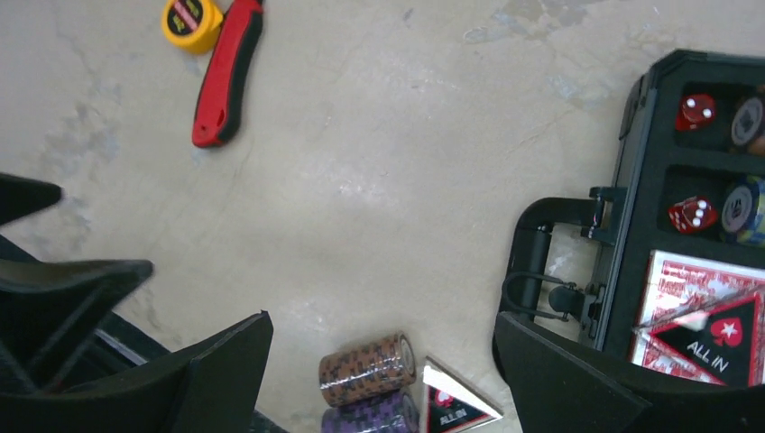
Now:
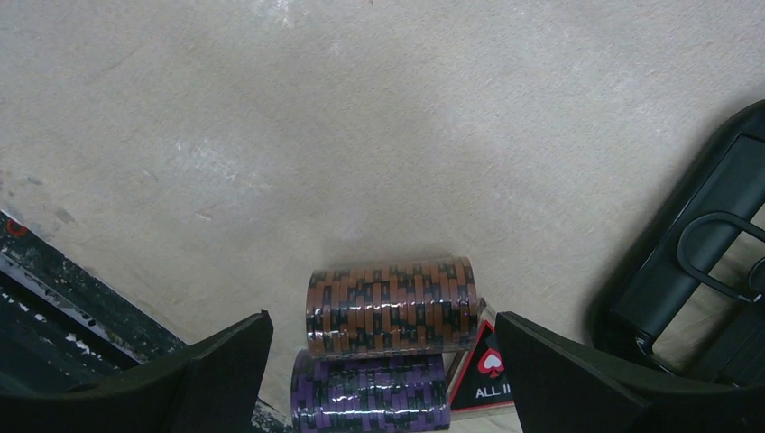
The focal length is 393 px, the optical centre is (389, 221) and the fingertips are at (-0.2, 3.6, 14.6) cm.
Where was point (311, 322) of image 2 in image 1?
[322, 381]
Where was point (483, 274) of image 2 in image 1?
[422, 338]
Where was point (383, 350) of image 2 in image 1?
[361, 390]
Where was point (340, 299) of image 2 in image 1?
[334, 365]
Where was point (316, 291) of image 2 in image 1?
[323, 364]
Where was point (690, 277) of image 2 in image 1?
[525, 313]
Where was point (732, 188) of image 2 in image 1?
[524, 258]
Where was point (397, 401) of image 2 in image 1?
[376, 422]
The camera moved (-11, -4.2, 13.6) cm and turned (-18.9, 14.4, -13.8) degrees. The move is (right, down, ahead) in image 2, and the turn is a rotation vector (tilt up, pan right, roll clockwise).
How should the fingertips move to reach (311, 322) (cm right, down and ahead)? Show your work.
In image 1: (322, 381)
Lens distortion: small
With the camera's turn undone = (322, 381) rotated by (18.9, -14.4, 13.8) degrees = (200, 219)
Shift in x = 200 - 311 = -111 px
Pixels from centre = 200 - 389 = -189 px
Depth = (focal length * move right - pixels from centre * move ahead) / shift = (393 * (-11) - (-189) * 13.6) / (-111) = (-4323 - (-2570.4)) / (-111) = -1752.6 / (-111) = 15.8 cm
Right of the camera = (x - centre x) * depth / focal length = (311 - 389) * 15.8 / 393 = -3.1 cm
Down from the camera = (y - centre y) * depth / focal length = (322 - 221) * 15.8 / 393 = 4.1 cm
Offset = (right, down, depth) - fingertips = (-3.1, 4.1, 15.8) - (-0.2, 3.6, 14.6) = (-2.9, 0.5, 1.2) cm
Is that point where the fingertips would close? maybe
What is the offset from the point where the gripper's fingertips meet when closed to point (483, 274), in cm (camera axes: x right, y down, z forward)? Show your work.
In image 1: (422, 338)
Lens distortion: small
With the camera's turn undone = (422, 338) rotated by (18.9, -14.4, 13.8) degrees = (310, 199)
Shift in x = 310 - 483 = -173 px
Pixels from centre = 310 - 389 = -79 px
Depth = (focal length * move right - pixels from centre * move ahead) / shift = (393 * (-11) - (-79) * 13.6) / (-173) = (-4323 - (-1074.4)) / (-173) = -3248.6 / (-173) = 18.8 cm
Right of the camera = (x - centre x) * depth / focal length = (483 - 389) * 18.8 / 393 = 4.5 cm
Down from the camera = (y - centre y) * depth / focal length = (274 - 221) * 18.8 / 393 = 2.5 cm
Offset = (right, down, depth) - fingertips = (4.5, 2.5, 18.8) - (-0.2, 3.6, 14.6) = (4.7, -1.1, 4.2) cm
Is that point where the fingertips would close? no
